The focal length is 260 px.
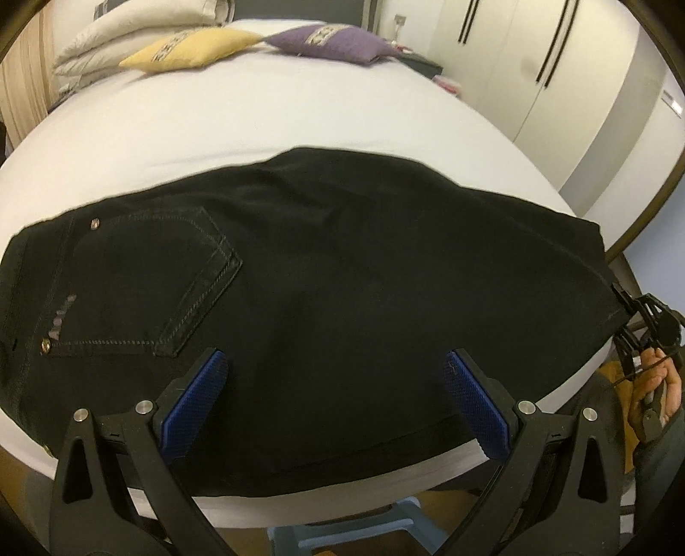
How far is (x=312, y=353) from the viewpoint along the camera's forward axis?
0.153m

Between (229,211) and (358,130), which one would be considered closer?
(229,211)

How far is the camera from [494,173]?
0.413 m

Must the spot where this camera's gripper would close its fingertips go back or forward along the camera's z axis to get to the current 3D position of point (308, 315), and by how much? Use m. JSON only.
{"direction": "forward", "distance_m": 0.034}

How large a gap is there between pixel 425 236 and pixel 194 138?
1.221ft

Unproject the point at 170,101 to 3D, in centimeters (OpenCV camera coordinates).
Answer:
(-39.5, -42.7, 42.1)

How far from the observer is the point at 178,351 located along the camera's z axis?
0.138m

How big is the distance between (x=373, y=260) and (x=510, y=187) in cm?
39.0

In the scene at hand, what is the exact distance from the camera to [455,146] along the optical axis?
1.442 ft

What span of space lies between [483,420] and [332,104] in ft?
1.838

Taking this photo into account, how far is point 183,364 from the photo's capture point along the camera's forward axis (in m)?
0.136

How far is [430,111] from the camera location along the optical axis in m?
0.532

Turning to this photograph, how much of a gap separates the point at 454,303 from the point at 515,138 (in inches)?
63.20

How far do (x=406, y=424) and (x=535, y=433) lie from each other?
98 mm

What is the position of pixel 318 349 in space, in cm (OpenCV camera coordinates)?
(-1.2, 3.9, 15.4)

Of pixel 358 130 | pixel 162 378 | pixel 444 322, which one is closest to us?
pixel 162 378

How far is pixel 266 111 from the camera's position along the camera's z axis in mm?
398

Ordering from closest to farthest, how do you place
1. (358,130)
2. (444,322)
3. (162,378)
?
(162,378)
(444,322)
(358,130)

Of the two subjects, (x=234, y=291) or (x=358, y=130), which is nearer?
(x=234, y=291)

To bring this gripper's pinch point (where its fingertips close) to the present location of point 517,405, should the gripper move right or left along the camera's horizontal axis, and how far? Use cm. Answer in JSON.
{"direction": "right", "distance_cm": 5.9}

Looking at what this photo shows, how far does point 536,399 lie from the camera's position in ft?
0.502

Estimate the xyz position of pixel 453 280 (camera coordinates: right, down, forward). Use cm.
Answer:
(9.2, -0.2, 19.9)

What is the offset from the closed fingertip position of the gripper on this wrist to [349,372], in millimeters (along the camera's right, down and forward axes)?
(6, 17, 19)

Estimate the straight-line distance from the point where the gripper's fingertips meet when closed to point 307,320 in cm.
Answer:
3.9

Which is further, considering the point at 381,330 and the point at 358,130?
the point at 358,130

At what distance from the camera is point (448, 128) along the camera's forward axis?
487 millimetres

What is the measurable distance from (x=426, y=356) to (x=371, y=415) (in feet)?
0.172
